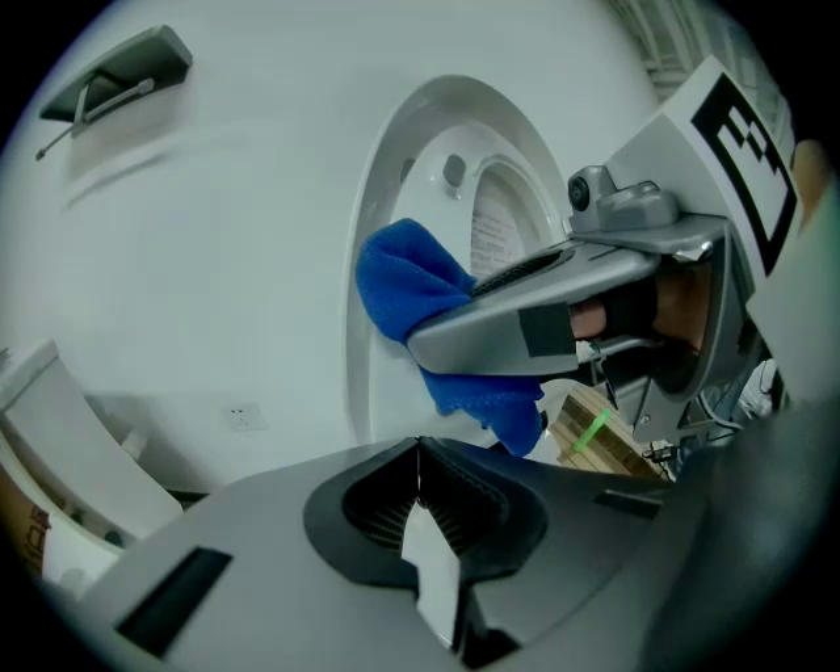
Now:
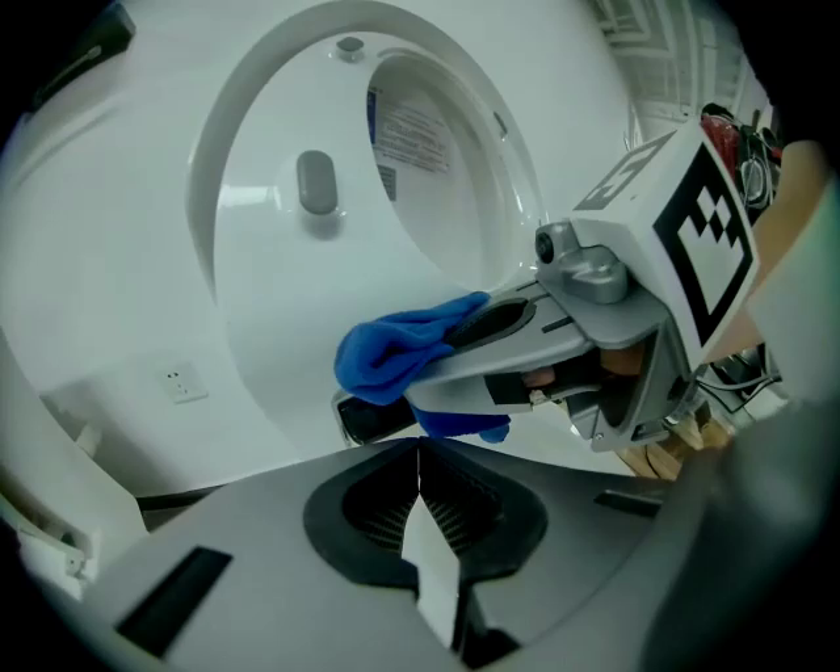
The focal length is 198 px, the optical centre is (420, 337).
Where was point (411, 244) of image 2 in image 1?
hidden
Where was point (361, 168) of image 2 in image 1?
hidden
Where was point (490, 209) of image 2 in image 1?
hidden
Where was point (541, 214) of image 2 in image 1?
hidden
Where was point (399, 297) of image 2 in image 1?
hidden
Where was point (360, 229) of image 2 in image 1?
hidden
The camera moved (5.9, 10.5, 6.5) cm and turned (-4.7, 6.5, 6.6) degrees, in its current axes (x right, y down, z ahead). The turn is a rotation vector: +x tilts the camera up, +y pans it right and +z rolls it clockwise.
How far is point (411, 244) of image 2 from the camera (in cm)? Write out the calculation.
In image 1: hidden, so can't triangulate
Depth by eye ≈ 22.7 cm
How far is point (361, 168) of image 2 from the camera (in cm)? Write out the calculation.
In image 1: hidden, so can't triangulate
Depth by eye ≈ 16.6 cm
